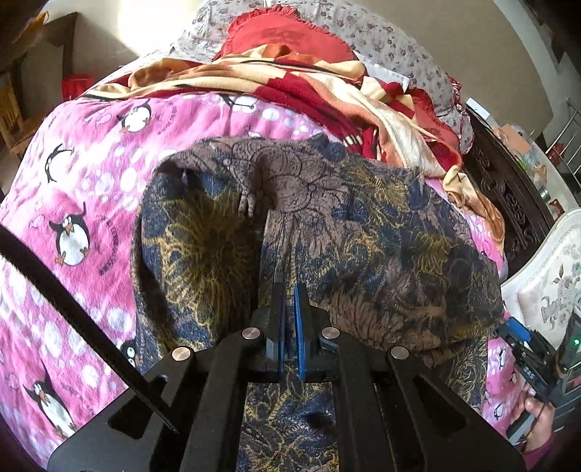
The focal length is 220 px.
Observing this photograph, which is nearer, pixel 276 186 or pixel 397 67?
pixel 276 186

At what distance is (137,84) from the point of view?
20.9cm

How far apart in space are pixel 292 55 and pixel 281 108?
25.0 cm

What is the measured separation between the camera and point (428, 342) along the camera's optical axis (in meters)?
0.178

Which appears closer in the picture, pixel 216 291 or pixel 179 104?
pixel 216 291

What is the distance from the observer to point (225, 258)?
13.9cm

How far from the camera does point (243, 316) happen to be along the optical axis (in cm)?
13.8

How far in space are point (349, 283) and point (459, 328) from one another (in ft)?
0.551

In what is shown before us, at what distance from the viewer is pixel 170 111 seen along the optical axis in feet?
0.569

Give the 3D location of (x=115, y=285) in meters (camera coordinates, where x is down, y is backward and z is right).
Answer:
(0.034, -0.121, -0.121)

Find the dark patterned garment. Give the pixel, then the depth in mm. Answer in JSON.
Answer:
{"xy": [326, 224], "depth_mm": 186}

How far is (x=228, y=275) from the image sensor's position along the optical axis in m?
0.136

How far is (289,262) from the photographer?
167 millimetres

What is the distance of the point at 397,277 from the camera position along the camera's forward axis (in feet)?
0.616

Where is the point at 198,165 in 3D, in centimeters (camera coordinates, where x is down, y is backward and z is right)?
(-5.3, -14.8, -6.6)

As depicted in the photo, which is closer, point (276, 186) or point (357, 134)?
point (276, 186)

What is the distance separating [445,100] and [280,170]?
3.363 feet

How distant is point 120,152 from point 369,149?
0.276m
